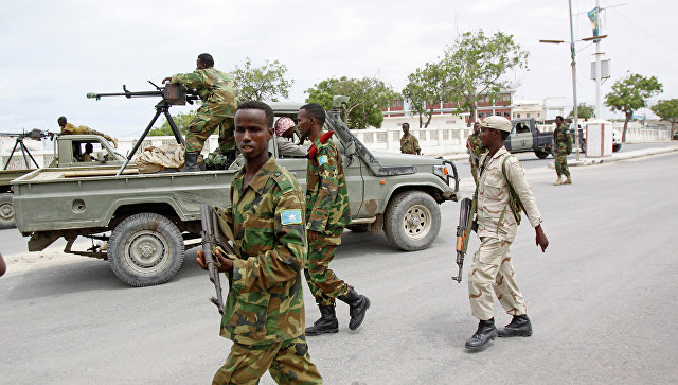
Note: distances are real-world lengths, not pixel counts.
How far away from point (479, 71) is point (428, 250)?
129ft

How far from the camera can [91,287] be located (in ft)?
17.6

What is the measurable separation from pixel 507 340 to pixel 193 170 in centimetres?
375

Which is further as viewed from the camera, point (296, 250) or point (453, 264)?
point (453, 264)

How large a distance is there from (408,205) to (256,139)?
451cm

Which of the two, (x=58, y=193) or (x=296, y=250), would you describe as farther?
(x=58, y=193)

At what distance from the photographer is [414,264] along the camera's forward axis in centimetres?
584

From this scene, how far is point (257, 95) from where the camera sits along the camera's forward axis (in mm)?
37219

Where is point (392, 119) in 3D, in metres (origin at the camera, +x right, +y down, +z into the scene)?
(7.77, -10.61, 69.81)

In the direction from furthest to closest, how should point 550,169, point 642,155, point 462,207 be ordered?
point 642,155 > point 550,169 > point 462,207

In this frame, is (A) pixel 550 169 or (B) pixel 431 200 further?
(A) pixel 550 169

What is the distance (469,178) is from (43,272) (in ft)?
40.7

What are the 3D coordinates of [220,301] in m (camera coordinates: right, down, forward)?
(-0.49, 0.46, 2.01)

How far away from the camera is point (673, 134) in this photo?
66.2 metres

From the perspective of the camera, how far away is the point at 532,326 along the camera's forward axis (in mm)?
3855

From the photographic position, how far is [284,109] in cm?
580

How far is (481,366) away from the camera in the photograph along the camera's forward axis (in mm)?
3234

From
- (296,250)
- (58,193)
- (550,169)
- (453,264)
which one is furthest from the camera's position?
(550,169)

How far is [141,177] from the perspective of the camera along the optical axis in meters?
5.18

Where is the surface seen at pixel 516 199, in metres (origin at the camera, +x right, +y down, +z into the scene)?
(1.31, 0.05, 3.54)

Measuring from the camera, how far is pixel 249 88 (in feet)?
122

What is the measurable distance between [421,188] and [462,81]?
3847 centimetres

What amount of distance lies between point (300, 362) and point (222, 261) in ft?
2.00
